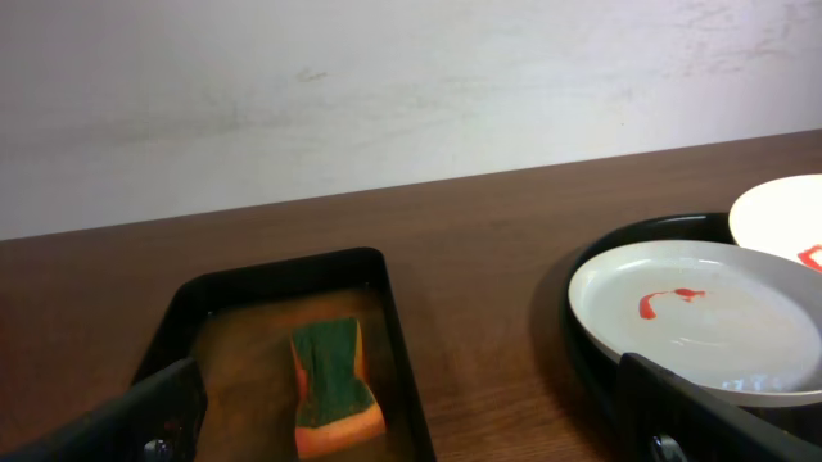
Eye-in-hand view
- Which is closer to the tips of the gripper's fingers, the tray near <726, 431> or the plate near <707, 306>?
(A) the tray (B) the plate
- A
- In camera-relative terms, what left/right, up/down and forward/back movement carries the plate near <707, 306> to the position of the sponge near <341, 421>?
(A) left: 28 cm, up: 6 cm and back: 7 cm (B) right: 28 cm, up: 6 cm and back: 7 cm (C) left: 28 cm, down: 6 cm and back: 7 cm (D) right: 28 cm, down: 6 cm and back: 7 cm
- C
